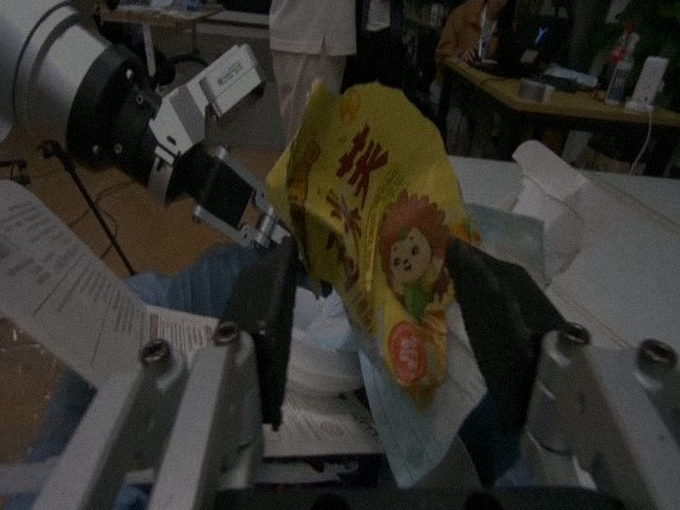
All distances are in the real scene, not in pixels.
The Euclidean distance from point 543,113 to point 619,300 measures 119 centimetres.
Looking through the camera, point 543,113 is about 139 centimetres away.
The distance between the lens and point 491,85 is 159 centimetres.
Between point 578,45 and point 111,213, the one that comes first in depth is point 111,213.
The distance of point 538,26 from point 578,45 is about 123 centimetres.
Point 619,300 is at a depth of 41 centimetres.
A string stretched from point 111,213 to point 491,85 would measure 211 centimetres.
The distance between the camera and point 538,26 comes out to 168 centimetres.
